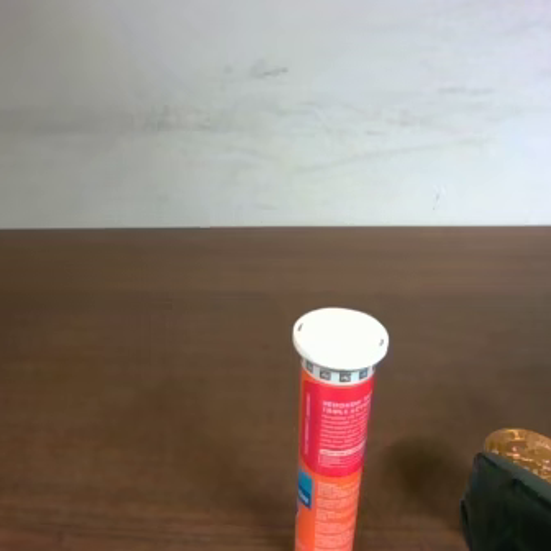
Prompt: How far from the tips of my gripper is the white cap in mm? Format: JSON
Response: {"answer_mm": 106}

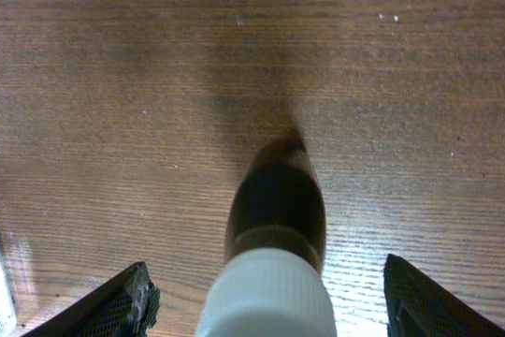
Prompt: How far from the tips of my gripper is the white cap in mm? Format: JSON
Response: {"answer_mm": 37}

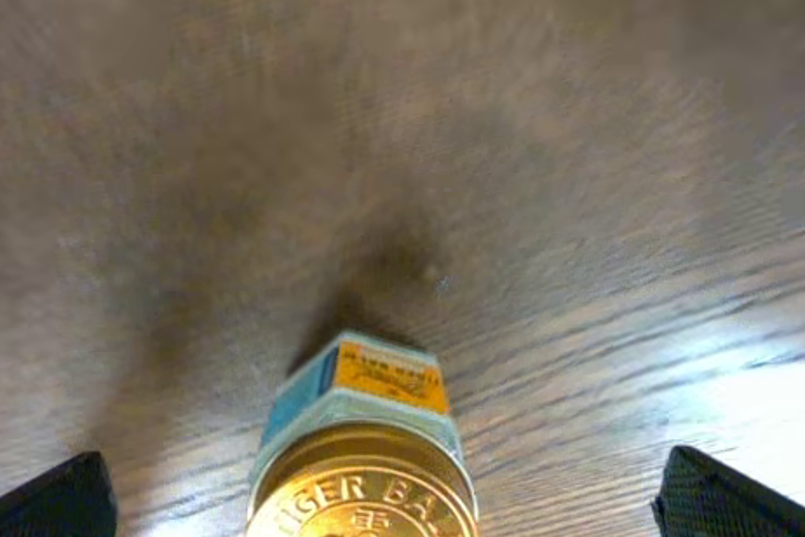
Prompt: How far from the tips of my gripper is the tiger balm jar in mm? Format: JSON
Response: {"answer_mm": 7}

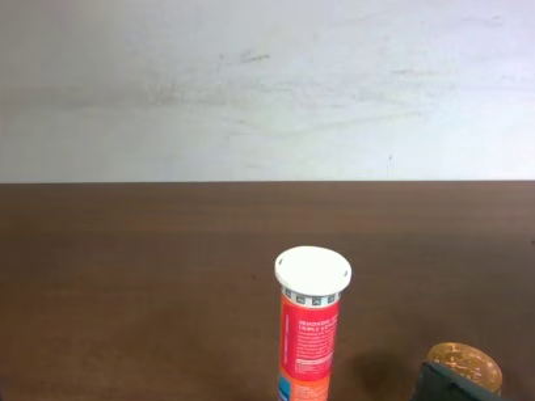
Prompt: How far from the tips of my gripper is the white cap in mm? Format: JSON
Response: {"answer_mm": 105}

